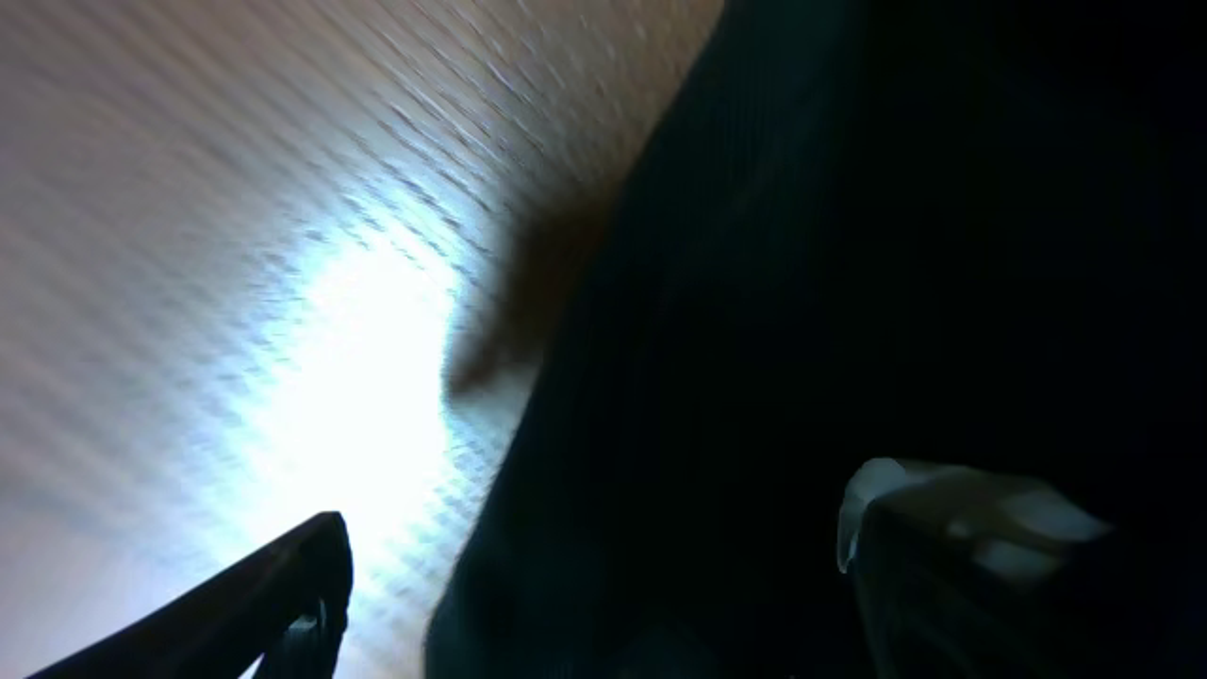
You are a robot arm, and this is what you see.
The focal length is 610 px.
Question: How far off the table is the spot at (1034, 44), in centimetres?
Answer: 0.0cm.

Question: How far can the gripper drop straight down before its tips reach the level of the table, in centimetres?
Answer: 2.9cm.

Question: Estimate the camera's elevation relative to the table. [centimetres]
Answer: 10.7cm.

